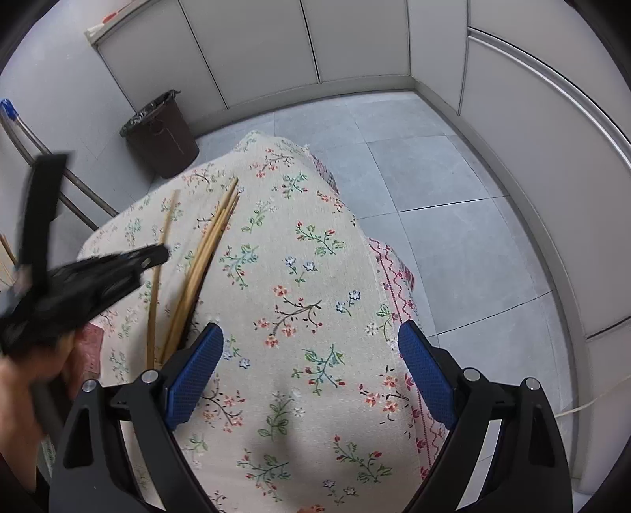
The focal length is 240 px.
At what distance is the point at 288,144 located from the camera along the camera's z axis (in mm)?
350

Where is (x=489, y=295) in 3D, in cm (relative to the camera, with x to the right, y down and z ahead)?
(38.2, 7.4, 41.4)

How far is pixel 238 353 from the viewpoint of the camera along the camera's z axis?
19.5cm

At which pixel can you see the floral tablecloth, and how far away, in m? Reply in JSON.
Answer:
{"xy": [300, 245], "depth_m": 0.230}

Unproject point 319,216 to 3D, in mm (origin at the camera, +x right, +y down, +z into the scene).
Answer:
(9, -46, 247)

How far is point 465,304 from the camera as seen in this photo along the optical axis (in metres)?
0.421

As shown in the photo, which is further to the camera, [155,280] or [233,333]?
[155,280]

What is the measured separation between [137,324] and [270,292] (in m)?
0.181

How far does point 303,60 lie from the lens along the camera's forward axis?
0.706 meters

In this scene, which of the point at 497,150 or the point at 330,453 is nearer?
the point at 330,453

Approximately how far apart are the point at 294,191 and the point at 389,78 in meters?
0.949

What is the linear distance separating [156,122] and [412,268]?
2.983 ft

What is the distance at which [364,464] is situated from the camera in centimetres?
13.2

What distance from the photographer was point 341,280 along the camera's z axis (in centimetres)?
20.8

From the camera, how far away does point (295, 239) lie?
234 mm

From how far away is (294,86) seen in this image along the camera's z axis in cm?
81.2

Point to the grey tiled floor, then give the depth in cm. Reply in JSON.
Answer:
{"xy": [434, 190], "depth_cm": 56.3}

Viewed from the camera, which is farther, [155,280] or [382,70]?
[382,70]

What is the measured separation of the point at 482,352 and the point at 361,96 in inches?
40.09

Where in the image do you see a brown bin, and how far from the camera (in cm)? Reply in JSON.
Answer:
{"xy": [162, 134], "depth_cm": 66.7}
